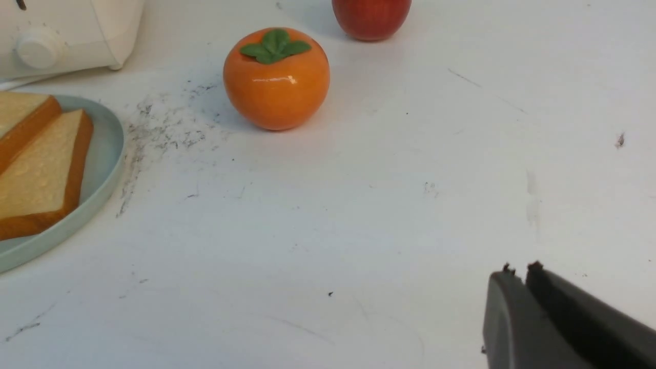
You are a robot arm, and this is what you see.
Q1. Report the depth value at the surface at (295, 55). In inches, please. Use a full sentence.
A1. The z-distance from the camera to the surface at (295, 55) is 13.4 in.

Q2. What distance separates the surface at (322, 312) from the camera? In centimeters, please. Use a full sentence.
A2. The surface at (322, 312) lies at roughly 25.0 cm from the camera.

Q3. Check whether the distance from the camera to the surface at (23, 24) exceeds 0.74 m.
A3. nope

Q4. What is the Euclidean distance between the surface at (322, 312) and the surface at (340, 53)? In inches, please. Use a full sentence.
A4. The actual distance between the surface at (322, 312) and the surface at (340, 53) is close to 11.5 in.

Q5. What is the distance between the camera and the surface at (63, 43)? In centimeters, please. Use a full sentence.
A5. The surface at (63, 43) lies at roughly 39.6 cm from the camera.

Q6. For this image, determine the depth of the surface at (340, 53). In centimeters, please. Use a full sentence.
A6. The z-distance from the camera to the surface at (340, 53) is 46.1 cm.

